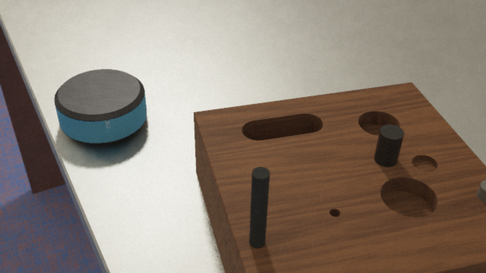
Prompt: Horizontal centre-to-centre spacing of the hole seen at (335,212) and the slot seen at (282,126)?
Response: 10 centimeters

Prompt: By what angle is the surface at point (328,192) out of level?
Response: 0 deg

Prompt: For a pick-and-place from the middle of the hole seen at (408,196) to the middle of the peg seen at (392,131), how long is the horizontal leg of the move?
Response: 4 centimeters

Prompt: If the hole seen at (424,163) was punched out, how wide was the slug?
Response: 2 centimeters

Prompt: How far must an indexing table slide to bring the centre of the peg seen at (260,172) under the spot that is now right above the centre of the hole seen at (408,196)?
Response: 11 centimeters

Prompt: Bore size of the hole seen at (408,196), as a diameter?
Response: 4 centimeters

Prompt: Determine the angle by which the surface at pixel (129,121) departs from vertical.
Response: 0 deg

